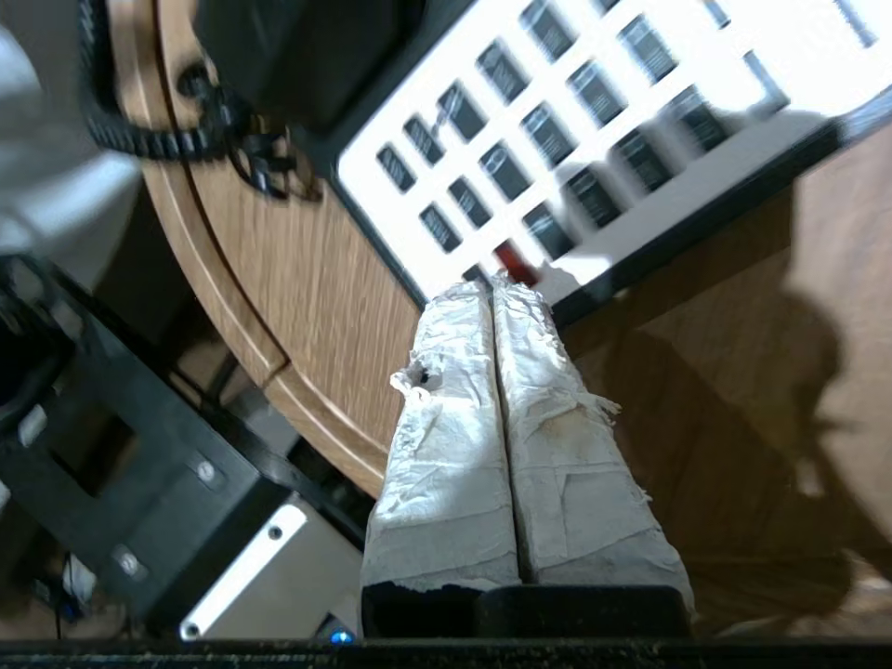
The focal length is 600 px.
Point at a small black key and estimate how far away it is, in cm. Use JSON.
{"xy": [497, 163], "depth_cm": 16.3}
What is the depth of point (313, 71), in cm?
16.0
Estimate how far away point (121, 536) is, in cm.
43.7
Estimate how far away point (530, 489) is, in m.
0.080
